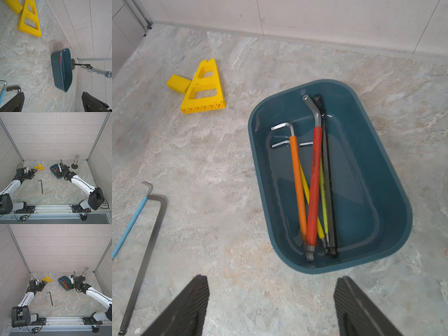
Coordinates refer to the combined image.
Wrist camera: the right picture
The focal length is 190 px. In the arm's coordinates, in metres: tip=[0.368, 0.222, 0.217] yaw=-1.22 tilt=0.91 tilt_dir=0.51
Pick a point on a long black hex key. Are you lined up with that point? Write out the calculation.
Long black hex key: at (146, 254)
Going straight down, the gripper lands at: (301, 272)
Gap right in the image ≈ -0.261 m
Gap up in the image ≈ 0.023 m
Image right, in the arm's axes = (cos(yaw), sin(yaw)) = (cos(-1.22), sin(-1.22)) = (0.344, -0.939)
Image up, in the arm's axes = (-sin(yaw), cos(yaw)) = (0.939, 0.344)
Move = gap right × image right + gap up × image up = -0.261 × (0.344, -0.939) + 0.023 × (0.939, 0.344) = (-0.068, 0.253) m
Goal = tip + move = (0.368, 0.222) + (-0.068, 0.253) = (0.300, 0.475) m
Length of the move = √((-0.068)² + 0.253²) = 0.262 m
Lined up (within 0.02 m)? 0.262 ≥ 0.02, so no
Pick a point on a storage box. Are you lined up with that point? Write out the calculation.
Storage box: at (257, 158)
Going straight down, the gripper lands at: (301, 272)
Gap right in the image ≈ -0.051 m
Gap up in the image ≈ 0.137 m
Image right, in the arm's axes = (cos(yaw), sin(yaw)) = (cos(-1.22), sin(-1.22)) = (0.344, -0.939)
Image up, in the arm's axes = (-sin(yaw), cos(yaw)) = (0.939, 0.344)
Move = gap right × image right + gap up × image up = -0.051 × (0.344, -0.939) + 0.137 × (0.939, 0.344) = (0.111, 0.095) m
Goal = tip + move = (0.368, 0.222) + (0.111, 0.095) = (0.479, 0.317) m
Length of the move = √(0.111² + 0.095²) = 0.146 m
Lined up (within 0.02 m)? 0.146 ≥ 0.02, so no
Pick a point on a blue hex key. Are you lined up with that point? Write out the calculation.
Blue hex key: at (128, 229)
Going straight down, the gripper lands at: (301, 272)
Gap right in the image ≈ -0.312 m
Gap up in the image ≈ 0.062 m
Image right, in the arm's axes = (cos(yaw), sin(yaw)) = (cos(-1.22), sin(-1.22)) = (0.344, -0.939)
Image up, in the arm's axes = (-sin(yaw), cos(yaw)) = (0.939, 0.344)
Move = gap right × image right + gap up × image up = -0.312 × (0.344, -0.939) + 0.062 × (0.939, 0.344) = (-0.049, 0.314) m
Goal = tip + move = (0.368, 0.222) + (-0.049, 0.314) = (0.319, 0.536) m
Length of the move = √((-0.049)² + 0.314²) = 0.318 m
Lined up (within 0.02 m)? 0.318 ≥ 0.02, so no
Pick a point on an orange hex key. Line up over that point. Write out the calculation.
Orange hex key: at (298, 182)
Going straight down, the gripper lands at: (301, 272)
Gap right in the image ≈ 0.002 m
Gap up in the image ≈ 0.120 m
Image right, in the arm's axes = (cos(yaw), sin(yaw)) = (cos(-1.22), sin(-1.22)) = (0.344, -0.939)
Image up, in the arm's axes = (-sin(yaw), cos(yaw)) = (0.939, 0.344)
Move = gap right × image right + gap up × image up = 0.002 × (0.344, -0.939) + 0.120 × (0.939, 0.344) = (0.113, 0.039) m
Goal = tip + move = (0.368, 0.222) + (0.113, 0.039) = (0.481, 0.261) m
Length of the move = √(0.113² + 0.039²) = 0.120 m
Lined up before moving (within 0.02 m)? 0.120 ≥ 0.02, so no
